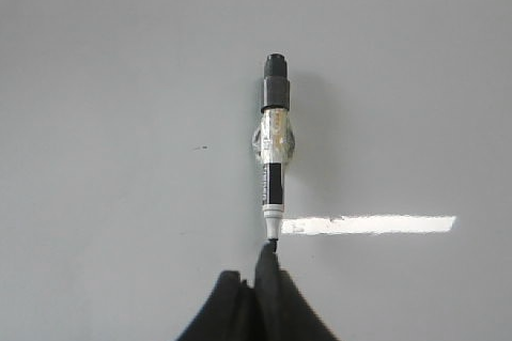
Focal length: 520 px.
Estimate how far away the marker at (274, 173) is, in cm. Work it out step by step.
True span ≈ 13.5 cm
Opposite edges: (274, 53), (274, 249)
Apparent span = 249 - 53 = 196 px
Distance from the camera = focal length * true span / apparent span = 520 * 13.5 / 196 = 35.8 cm
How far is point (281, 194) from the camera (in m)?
0.348
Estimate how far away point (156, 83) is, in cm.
38.1
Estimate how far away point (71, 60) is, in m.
0.388
